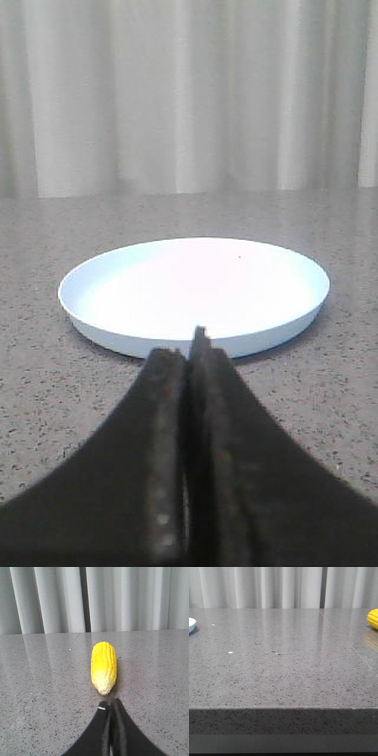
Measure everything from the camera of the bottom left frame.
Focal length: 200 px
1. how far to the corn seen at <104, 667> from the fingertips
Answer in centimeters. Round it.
About 21 centimeters from the corn seen at <104, 667>.
